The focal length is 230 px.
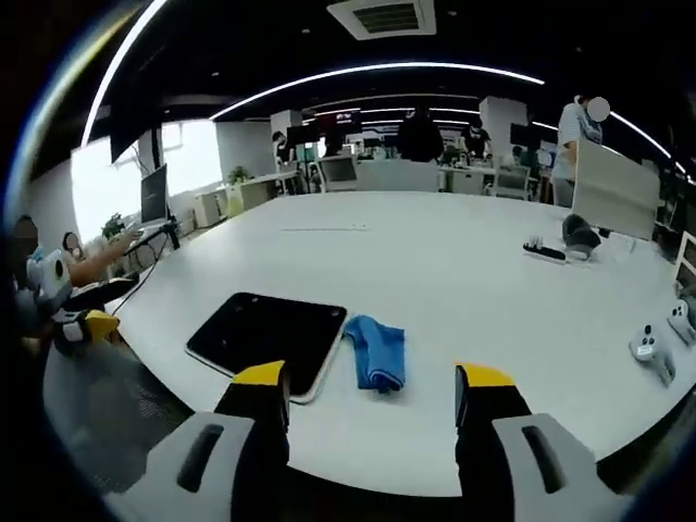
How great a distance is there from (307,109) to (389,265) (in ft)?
23.415

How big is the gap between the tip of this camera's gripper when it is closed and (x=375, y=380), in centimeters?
8.8

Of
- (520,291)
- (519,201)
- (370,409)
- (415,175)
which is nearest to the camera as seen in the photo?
(370,409)

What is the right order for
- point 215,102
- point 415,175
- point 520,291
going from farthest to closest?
point 215,102 > point 415,175 > point 520,291

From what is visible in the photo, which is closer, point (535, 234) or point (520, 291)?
point (520, 291)

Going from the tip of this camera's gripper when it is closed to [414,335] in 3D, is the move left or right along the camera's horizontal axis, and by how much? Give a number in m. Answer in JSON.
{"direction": "right", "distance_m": 0.055}

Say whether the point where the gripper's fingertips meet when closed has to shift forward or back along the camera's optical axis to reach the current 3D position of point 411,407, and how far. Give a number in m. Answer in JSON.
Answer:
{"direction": "forward", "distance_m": 0.056}

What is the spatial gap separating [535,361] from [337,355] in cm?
24.4

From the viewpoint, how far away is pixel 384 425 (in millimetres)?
170

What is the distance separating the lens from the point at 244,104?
4140mm

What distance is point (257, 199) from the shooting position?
400.7 cm

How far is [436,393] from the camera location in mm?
194

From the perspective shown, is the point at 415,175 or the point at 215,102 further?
the point at 215,102

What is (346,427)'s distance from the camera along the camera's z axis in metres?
0.170

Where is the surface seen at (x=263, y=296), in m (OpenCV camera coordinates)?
(-0.173, 0.061, 0.369)

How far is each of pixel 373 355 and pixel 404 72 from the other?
18.324ft

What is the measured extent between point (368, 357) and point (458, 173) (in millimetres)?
2998

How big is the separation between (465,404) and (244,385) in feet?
0.301

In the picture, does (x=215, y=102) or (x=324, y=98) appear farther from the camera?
(x=324, y=98)

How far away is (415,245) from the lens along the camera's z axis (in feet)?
1.716

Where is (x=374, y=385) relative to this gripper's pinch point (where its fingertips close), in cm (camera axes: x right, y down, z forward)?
(0.1, 6.9, 7.7)

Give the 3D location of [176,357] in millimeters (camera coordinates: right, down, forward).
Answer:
(-282, 145, 237)

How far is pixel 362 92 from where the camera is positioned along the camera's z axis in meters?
4.850

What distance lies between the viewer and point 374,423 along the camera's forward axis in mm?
172

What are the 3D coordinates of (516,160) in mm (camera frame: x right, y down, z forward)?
(2645, -1749, 3002)

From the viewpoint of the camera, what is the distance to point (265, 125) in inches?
225.95

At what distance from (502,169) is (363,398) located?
288.4 centimetres
